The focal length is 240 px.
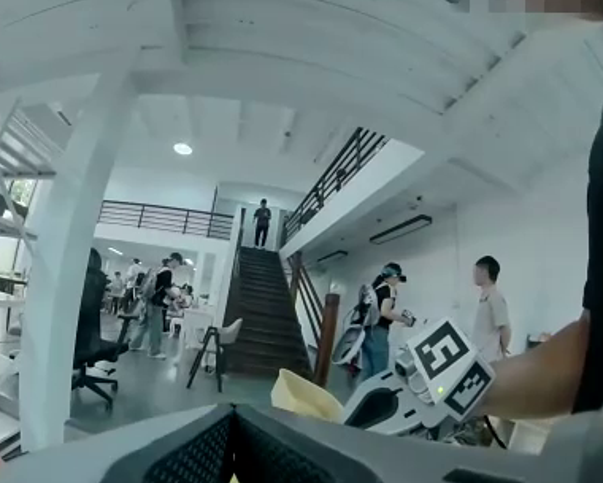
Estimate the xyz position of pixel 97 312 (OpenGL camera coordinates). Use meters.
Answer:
(-1.281, -0.420, -1.108)

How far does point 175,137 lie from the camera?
20.293 ft

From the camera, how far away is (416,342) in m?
0.272

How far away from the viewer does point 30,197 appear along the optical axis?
406.4cm

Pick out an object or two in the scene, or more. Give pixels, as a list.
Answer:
- container (307, 394)

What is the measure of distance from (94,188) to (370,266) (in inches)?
179.46

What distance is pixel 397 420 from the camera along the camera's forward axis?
0.753 ft

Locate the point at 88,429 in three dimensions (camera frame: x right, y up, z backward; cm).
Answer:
(-121.9, -112.3, -76.5)

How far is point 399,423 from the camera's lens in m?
0.225

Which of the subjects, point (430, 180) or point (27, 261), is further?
point (27, 261)

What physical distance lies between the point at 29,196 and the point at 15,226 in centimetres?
710.5

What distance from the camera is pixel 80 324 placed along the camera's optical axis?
99.9cm

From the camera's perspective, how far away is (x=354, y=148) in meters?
3.808

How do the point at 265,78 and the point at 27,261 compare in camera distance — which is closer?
the point at 265,78

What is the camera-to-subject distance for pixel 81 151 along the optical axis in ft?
3.199

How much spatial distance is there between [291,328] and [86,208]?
11.740ft

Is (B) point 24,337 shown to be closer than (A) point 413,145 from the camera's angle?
Yes

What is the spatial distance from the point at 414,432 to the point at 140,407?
201.6 cm
